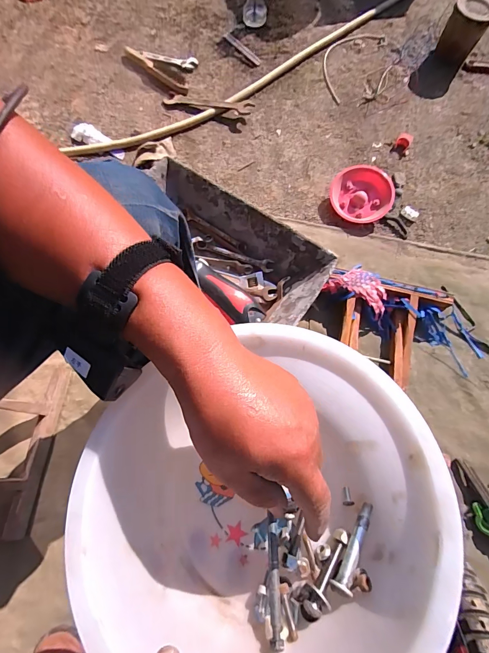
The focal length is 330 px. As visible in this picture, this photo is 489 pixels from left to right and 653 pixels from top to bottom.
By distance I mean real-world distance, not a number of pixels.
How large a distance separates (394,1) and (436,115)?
44.7 centimetres

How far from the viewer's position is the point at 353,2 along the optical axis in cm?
109.7

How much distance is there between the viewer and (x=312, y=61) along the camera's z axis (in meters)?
1.033

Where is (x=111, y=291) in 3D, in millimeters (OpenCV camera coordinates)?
(-84, -22, 208)

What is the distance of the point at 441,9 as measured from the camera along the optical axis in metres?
1.060

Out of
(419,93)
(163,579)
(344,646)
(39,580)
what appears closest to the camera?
(344,646)

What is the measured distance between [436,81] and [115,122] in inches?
38.17

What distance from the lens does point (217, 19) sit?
3.647ft

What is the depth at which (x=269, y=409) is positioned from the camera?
206 mm

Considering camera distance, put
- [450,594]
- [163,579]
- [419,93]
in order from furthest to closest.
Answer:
[419,93]
[163,579]
[450,594]

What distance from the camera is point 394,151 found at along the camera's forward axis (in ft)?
3.092

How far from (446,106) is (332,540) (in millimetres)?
1208

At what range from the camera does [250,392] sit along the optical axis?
0.206 m

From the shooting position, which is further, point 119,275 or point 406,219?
point 406,219

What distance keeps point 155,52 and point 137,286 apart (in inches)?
48.36

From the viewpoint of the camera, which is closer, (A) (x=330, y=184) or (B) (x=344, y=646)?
(B) (x=344, y=646)

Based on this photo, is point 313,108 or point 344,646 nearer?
point 344,646

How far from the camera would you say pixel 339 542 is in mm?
255

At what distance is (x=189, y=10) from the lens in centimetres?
111.0

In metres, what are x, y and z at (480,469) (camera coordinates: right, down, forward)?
(0.480, 0.290, 0.673)

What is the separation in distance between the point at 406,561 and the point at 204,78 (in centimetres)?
125.2

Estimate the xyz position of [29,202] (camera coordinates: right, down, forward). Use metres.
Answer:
(-0.135, -0.078, 0.207)

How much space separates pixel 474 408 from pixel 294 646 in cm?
67.5
